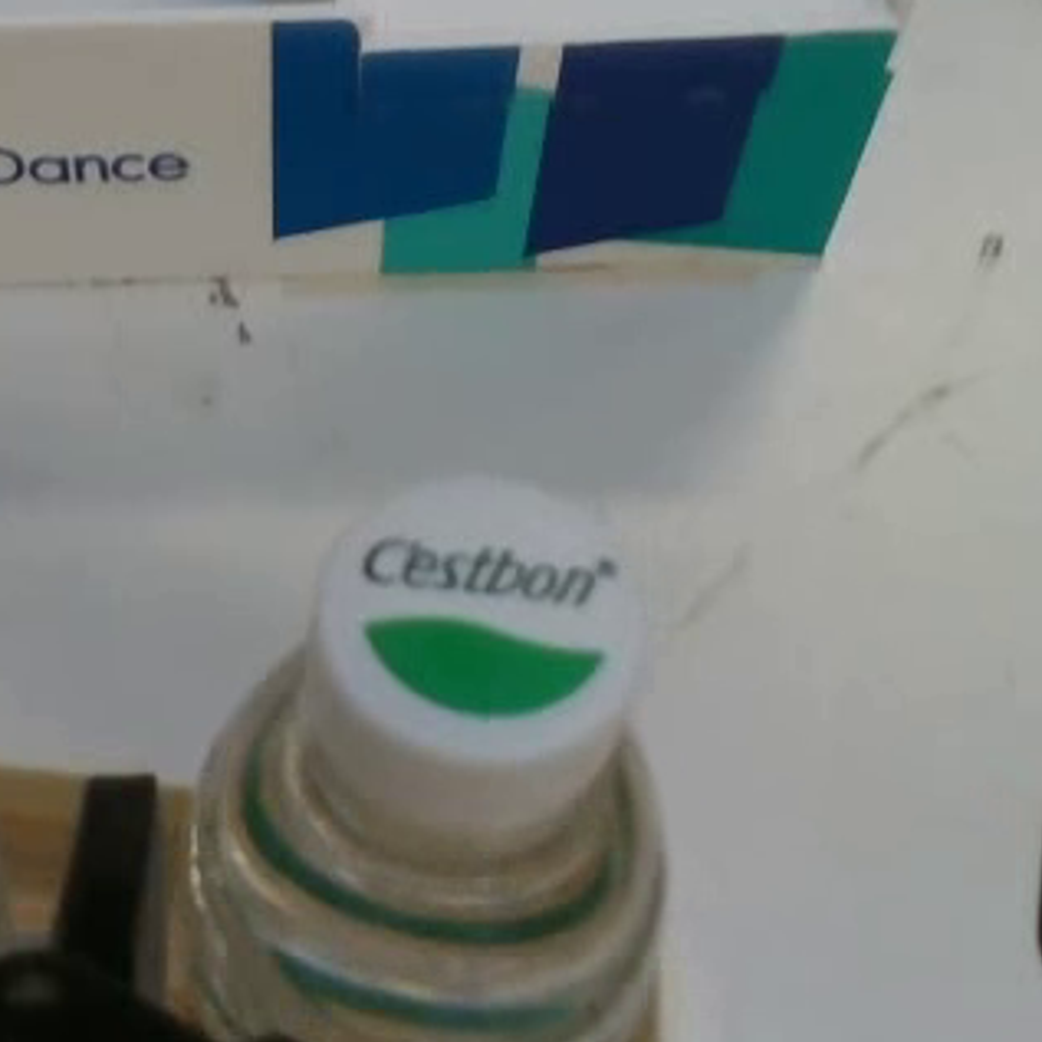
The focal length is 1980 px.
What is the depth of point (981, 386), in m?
0.419
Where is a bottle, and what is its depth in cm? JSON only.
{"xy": [428, 859], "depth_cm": 19.8}
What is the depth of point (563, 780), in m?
0.184
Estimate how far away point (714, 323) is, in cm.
42.9
